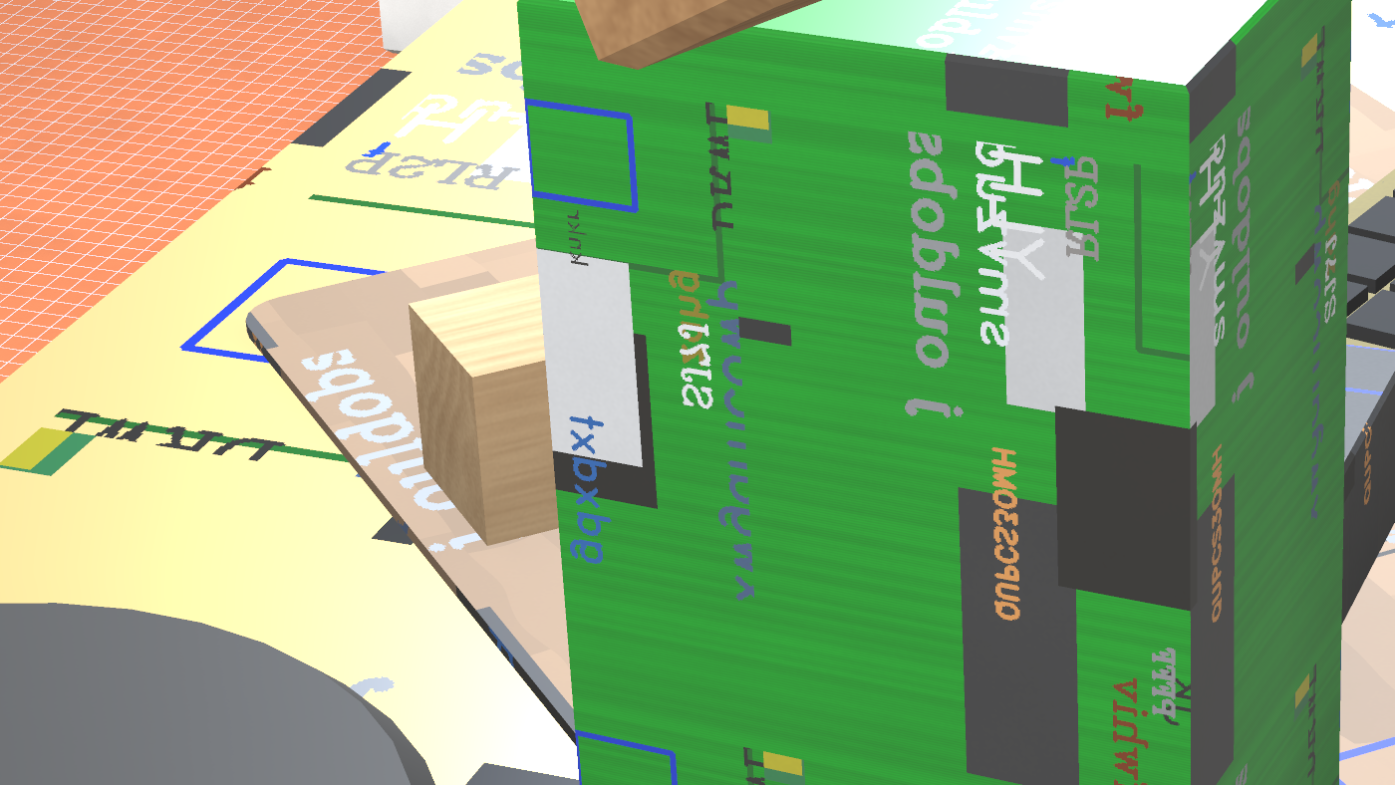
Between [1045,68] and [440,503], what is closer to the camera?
[1045,68]

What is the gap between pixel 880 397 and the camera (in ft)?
1.891

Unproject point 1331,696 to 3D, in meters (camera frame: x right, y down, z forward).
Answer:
(0.096, 0.046, 0.637)

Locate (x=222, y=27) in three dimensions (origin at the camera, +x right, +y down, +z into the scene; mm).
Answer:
(-299, -230, 2642)

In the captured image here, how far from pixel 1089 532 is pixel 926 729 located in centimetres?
4.5

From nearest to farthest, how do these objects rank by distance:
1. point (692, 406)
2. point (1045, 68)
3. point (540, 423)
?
1. point (1045, 68)
2. point (692, 406)
3. point (540, 423)

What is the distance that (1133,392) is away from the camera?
55.7cm

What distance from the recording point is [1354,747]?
26.77 inches

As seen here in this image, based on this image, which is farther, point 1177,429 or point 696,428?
point 696,428

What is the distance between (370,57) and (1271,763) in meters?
2.007

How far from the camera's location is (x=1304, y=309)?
1.947 ft

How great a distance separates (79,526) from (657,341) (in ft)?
0.718

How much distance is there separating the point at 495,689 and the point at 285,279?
176mm

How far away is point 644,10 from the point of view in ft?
1.131

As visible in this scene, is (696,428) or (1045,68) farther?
(696,428)

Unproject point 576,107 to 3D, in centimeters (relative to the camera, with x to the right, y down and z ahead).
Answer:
(-1.7, -3.9, 57.8)

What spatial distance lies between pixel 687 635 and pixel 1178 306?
3.96 inches

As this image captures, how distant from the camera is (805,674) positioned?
0.604m

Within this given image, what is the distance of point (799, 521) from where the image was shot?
592 mm

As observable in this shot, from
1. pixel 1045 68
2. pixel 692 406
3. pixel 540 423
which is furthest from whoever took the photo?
pixel 540 423

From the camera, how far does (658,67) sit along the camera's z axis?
0.569 meters

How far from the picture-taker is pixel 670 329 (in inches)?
23.14
